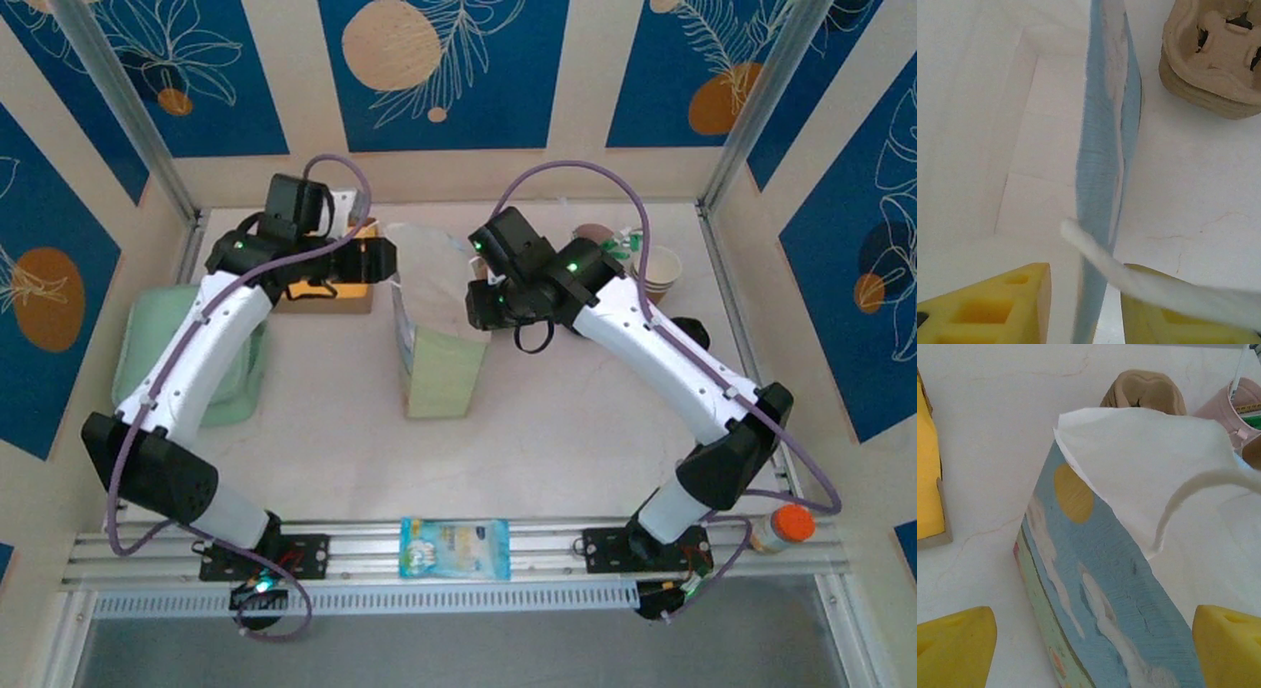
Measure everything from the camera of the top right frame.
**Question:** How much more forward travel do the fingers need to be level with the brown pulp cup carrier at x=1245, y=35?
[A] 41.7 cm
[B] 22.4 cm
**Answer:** B

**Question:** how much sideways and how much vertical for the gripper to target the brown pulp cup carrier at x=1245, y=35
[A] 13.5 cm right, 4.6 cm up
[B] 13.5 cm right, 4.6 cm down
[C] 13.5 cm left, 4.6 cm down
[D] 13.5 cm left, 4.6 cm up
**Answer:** A

